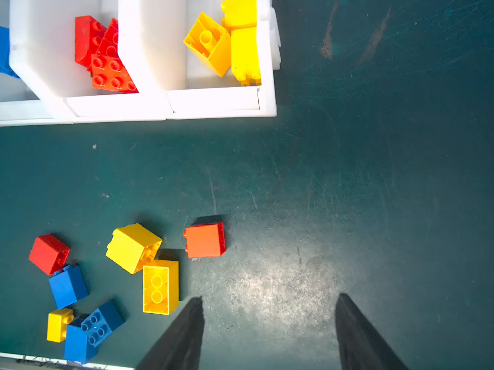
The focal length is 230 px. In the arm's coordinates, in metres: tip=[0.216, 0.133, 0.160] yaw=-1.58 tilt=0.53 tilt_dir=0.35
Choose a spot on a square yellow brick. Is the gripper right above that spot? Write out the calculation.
Square yellow brick: at (133, 246)
Going straight down, the gripper lands at: (290, 237)
Error right in the picture ≈ -0.166 m
Error up in the picture ≈ -0.011 m
Picture right, in the arm's axes = (cos(yaw), sin(yaw)) = (cos(-1.58), sin(-1.58)) = (-0.009, -1.000)
Picture up, in the arm's axes = (-sin(yaw), cos(yaw)) = (1.000, -0.009)
Move = error right × picture right + error up × picture up = -0.166 × (-0.009, -1.000) + (-0.011) × (1.000, -0.009) = (-0.010, 0.166) m
Target = tip + move = (0.216, 0.133) + (-0.010, 0.166) = (0.206, 0.299) m
Distance to move = √((-0.010)² + 0.166²) = 0.166 m
Lined up (within 0.02 m)? 0.166 ≥ 0.02, so no
